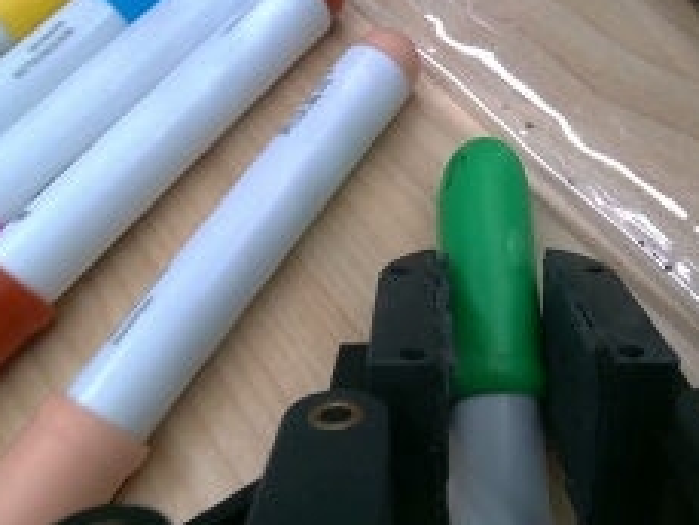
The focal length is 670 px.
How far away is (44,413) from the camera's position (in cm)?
10.6

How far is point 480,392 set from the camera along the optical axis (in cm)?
8.4

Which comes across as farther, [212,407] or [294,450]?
[212,407]

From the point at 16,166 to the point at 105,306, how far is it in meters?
0.030

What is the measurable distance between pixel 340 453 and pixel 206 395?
5.9cm

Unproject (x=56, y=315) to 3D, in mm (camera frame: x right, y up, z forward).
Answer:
(-53, -10, 129)

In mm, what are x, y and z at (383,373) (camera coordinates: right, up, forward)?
(4, -12, 71)

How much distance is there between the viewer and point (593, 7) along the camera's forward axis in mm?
144

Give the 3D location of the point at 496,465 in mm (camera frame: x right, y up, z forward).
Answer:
(18, -25, 79)

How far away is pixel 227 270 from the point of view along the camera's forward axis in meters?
0.113

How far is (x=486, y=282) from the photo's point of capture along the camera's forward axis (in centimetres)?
8.9

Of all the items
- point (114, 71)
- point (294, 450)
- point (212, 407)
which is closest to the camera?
point (294, 450)

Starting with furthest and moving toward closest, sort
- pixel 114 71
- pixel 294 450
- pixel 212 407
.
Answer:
pixel 114 71 > pixel 212 407 > pixel 294 450

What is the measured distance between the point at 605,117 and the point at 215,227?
8.0cm

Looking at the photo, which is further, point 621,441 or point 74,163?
point 74,163

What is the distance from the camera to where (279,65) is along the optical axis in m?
0.140

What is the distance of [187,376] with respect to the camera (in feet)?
0.365

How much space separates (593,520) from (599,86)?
9.4 cm

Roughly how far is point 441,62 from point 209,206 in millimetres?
58

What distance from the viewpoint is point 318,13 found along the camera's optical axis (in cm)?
14.2

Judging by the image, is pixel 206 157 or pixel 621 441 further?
pixel 206 157

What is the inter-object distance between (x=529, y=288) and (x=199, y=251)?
0.183 feet

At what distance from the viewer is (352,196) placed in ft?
0.428
